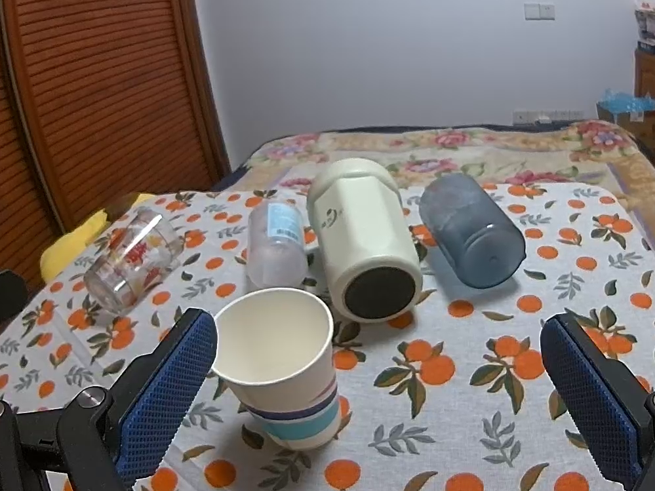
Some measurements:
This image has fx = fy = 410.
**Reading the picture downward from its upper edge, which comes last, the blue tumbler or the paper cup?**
the paper cup

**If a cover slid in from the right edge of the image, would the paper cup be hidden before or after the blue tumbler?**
after

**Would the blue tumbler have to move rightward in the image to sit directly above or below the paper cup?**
no

